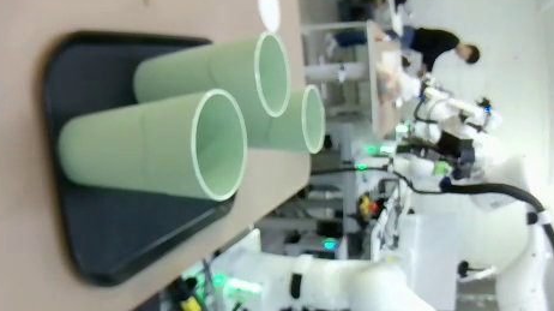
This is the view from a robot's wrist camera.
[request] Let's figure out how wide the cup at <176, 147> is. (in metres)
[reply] about 0.070 metres
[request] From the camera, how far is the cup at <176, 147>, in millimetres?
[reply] about 308 millimetres
